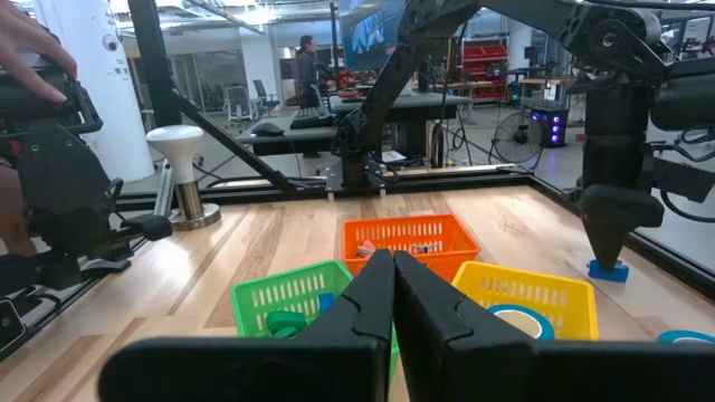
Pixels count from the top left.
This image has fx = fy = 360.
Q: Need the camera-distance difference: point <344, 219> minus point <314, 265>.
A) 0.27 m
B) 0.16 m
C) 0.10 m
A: A)
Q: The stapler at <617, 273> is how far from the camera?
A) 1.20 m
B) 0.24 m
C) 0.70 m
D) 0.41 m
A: D)
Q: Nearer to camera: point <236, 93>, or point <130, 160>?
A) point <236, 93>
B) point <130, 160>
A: B)
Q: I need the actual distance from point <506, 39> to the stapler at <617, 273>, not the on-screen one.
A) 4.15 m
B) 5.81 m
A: A)
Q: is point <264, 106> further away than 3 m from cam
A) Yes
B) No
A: A)
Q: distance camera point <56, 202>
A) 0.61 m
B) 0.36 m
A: B)
